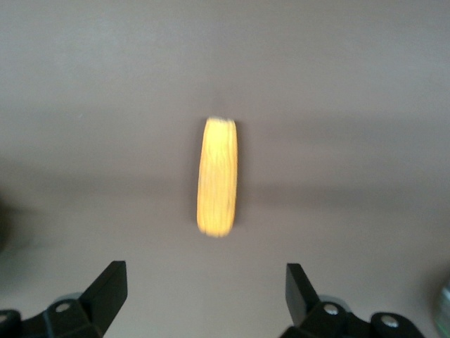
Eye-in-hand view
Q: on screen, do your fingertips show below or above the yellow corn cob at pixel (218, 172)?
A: The fingertips appear below the yellow corn cob at pixel (218, 172) in the photo.
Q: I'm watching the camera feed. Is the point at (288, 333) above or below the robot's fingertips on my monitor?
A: In the picture, the point at (288, 333) is below the robot's fingertips.
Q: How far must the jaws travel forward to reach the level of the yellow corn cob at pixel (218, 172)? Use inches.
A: About 6.8 in, forward only.
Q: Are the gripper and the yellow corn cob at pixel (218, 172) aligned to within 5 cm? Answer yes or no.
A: yes
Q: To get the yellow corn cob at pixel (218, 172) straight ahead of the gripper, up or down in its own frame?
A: Go up.
